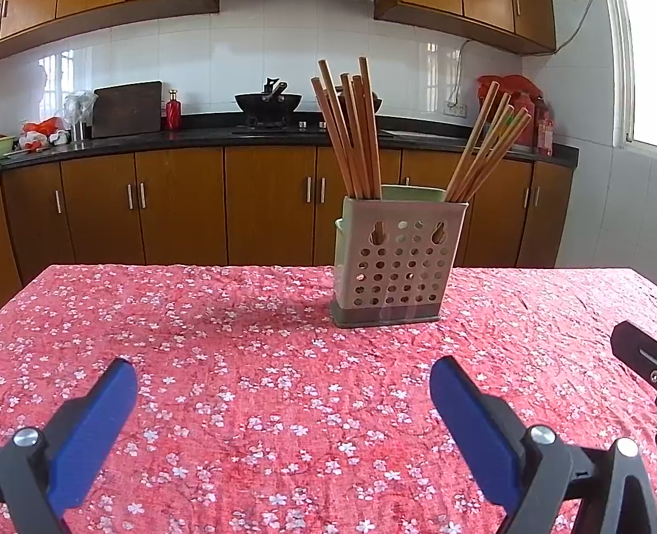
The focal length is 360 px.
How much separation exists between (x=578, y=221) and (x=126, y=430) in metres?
2.25

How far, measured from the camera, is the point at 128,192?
1305 millimetres

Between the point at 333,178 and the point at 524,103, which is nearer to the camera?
the point at 333,178

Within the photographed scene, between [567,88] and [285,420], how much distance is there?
235.9 cm

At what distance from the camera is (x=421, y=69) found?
1.87 metres

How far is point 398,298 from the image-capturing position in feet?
1.27

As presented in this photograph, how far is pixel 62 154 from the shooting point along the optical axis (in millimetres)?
1173

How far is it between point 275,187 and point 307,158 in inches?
7.04

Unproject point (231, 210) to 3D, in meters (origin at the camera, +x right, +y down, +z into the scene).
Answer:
(-0.403, -0.239, 1.439)

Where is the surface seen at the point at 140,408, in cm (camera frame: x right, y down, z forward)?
(-15.0, 11.7, 24.3)

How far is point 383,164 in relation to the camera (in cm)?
149.2

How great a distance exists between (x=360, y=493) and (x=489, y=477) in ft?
0.53

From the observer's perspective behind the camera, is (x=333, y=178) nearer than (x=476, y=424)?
No

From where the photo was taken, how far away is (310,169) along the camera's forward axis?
144.0 cm

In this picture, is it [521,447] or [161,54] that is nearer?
[521,447]

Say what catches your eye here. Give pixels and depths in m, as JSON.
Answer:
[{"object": "beige perforated utensil holder", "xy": [395, 268], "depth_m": 0.370}, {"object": "red floral tablecloth", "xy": [275, 406], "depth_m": 0.271}, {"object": "stove", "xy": [267, 120], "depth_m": 1.529}]

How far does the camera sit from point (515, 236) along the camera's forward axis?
5.831 ft

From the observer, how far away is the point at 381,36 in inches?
68.97
